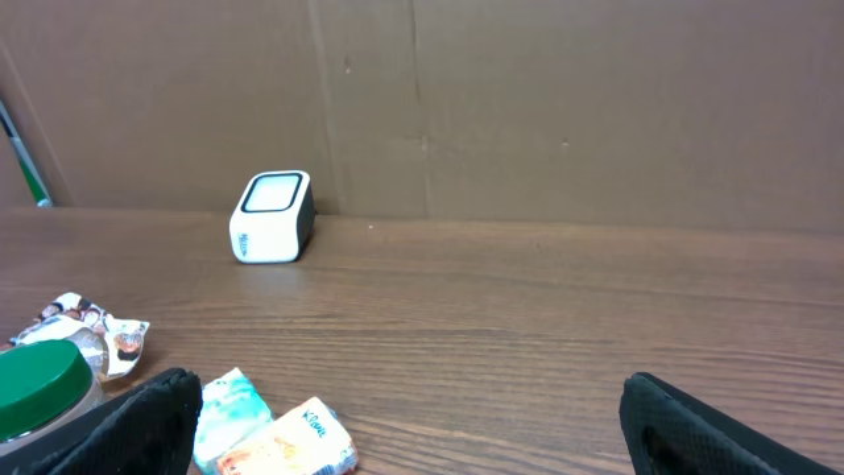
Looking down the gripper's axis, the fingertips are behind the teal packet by 14.1 centimeters.
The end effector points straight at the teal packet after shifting 12.6 centimeters left and 16.1 centimeters down.
